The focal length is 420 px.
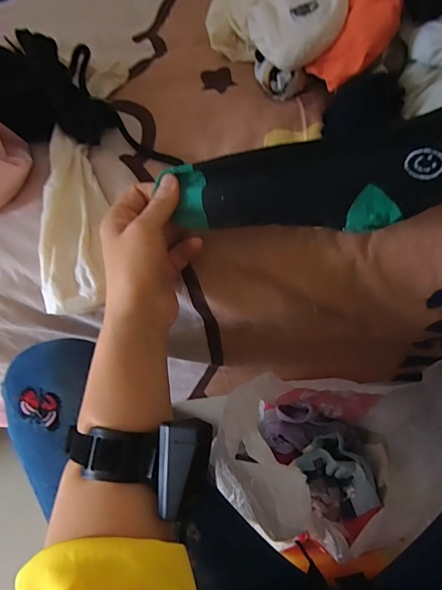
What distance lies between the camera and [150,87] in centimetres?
47.7

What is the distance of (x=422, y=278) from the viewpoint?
15.36 inches

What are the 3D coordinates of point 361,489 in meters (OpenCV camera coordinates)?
(0.215, 0.299, 0.581)

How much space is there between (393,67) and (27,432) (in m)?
0.46

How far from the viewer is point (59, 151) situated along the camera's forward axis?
417 millimetres

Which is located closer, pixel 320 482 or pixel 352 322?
pixel 352 322

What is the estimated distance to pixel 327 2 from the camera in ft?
1.31

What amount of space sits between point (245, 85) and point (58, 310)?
0.29 m

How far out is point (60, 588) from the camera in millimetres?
248

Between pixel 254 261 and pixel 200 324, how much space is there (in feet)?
0.31

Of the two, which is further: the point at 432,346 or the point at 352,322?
the point at 432,346

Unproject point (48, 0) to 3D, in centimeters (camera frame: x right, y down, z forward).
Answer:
(-20.0, -34.2, 57.9)

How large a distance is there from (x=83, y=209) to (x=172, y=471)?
0.792 ft

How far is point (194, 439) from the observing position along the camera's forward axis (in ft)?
0.93

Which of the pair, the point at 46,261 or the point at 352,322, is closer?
the point at 46,261

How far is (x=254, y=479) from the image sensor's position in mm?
431

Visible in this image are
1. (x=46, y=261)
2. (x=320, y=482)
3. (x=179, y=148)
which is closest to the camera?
(x=46, y=261)

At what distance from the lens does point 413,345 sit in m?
0.50

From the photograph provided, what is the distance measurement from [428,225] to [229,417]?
0.28 m

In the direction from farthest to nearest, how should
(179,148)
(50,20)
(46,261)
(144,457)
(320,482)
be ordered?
(320,482) > (50,20) > (179,148) > (46,261) > (144,457)

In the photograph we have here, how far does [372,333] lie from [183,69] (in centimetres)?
35.1

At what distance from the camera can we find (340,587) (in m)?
0.38

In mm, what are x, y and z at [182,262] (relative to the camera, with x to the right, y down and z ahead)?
(-32, -25, 392)
